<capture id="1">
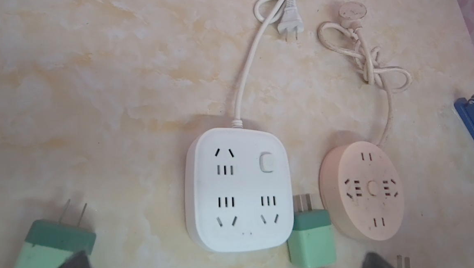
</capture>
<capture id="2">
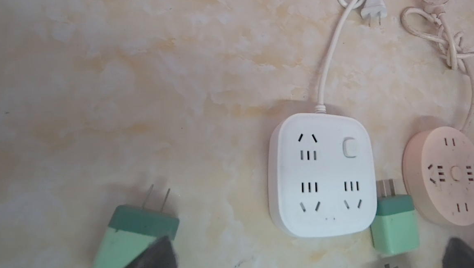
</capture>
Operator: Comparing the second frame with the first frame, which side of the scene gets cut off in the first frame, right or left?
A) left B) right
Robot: A)
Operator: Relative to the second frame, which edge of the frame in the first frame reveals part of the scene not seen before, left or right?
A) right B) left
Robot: A)
